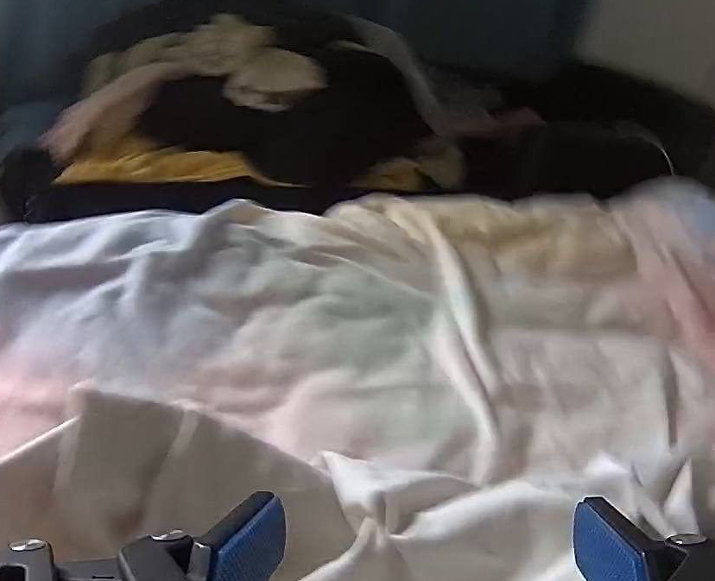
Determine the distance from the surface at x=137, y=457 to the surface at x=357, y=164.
about 97.8cm
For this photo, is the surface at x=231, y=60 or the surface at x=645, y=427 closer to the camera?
the surface at x=645, y=427
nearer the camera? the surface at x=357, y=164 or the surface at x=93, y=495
the surface at x=93, y=495
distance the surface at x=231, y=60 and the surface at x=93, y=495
about 107.6cm
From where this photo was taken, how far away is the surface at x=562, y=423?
about 35.4cm
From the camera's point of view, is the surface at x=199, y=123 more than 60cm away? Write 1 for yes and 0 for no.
1
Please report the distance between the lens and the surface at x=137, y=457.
about 20.3cm
